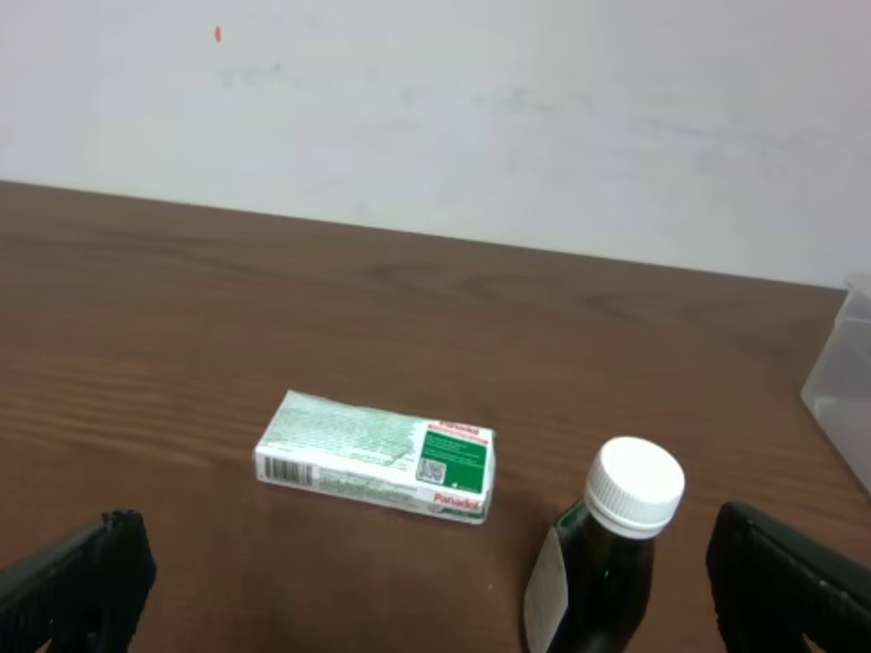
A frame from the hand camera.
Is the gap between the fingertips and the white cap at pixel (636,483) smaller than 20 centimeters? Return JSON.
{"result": true}
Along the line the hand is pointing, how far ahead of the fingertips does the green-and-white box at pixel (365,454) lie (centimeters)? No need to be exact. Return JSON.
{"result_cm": 17}
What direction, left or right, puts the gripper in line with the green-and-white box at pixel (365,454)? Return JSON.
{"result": "left"}
